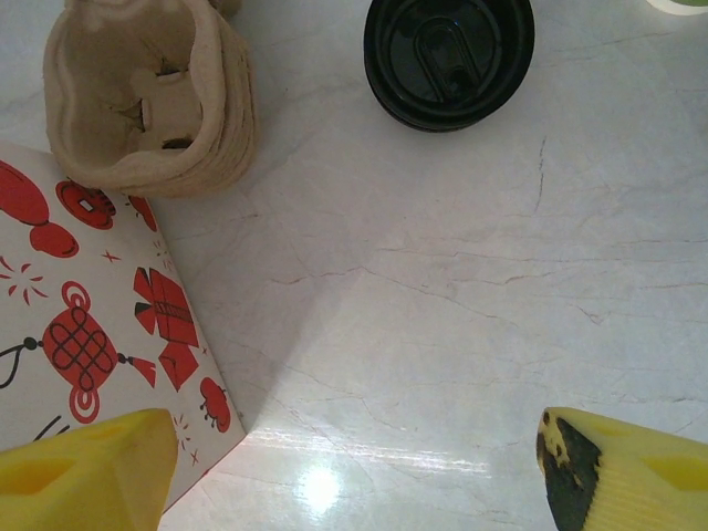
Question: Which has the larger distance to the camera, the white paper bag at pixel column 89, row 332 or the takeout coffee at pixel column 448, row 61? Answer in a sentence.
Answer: Between the white paper bag at pixel column 89, row 332 and the takeout coffee at pixel column 448, row 61, the more distant from the lens is the takeout coffee.

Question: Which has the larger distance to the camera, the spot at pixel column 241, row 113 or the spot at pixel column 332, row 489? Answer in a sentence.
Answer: Between the spot at pixel column 241, row 113 and the spot at pixel column 332, row 489, the more distant from the lens is the spot at pixel column 332, row 489.

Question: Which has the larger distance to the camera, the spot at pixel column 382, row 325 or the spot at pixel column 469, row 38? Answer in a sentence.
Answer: Between the spot at pixel column 382, row 325 and the spot at pixel column 469, row 38, the more distant from the lens is the spot at pixel column 382, row 325.

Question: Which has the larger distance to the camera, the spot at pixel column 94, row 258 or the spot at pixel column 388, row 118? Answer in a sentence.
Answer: Between the spot at pixel column 94, row 258 and the spot at pixel column 388, row 118, the more distant from the lens is the spot at pixel column 388, row 118.

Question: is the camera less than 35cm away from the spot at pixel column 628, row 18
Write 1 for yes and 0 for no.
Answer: 1

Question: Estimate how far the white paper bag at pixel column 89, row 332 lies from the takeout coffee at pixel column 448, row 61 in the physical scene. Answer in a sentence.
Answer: The estimated distance from the white paper bag at pixel column 89, row 332 to the takeout coffee at pixel column 448, row 61 is 23.6cm.

